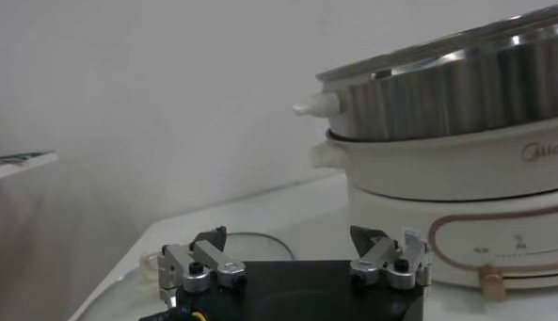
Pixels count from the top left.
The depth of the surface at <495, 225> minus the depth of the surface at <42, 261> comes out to -49.6 centimetres.
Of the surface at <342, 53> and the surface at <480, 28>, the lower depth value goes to the surface at <480, 28>.
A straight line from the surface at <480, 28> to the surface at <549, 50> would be 4.5 centimetres long.
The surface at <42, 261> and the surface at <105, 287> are 43.0 centimetres apart.
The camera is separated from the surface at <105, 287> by 45.0 centimetres.
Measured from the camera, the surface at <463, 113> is 23.4 centimetres away.
